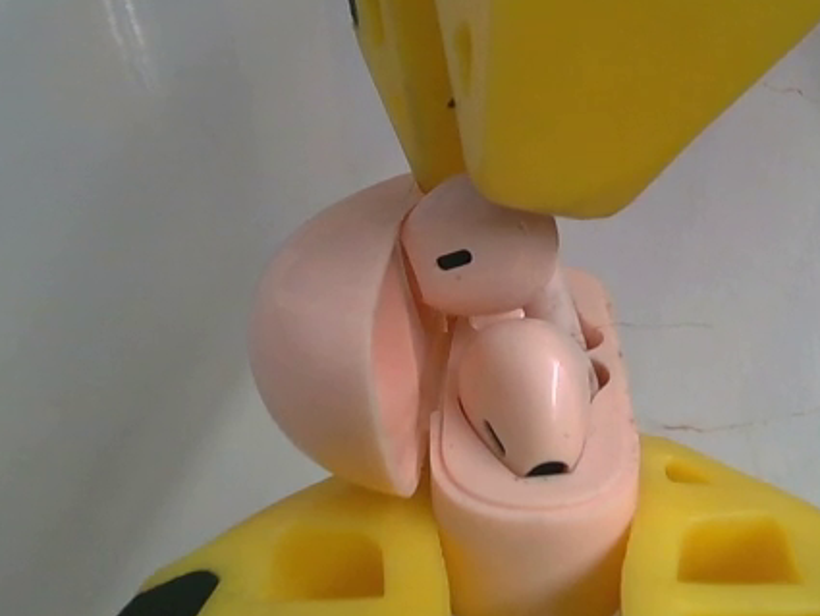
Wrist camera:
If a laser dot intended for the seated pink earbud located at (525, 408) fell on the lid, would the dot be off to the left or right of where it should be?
left
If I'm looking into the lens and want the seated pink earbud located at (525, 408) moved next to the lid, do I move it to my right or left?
right
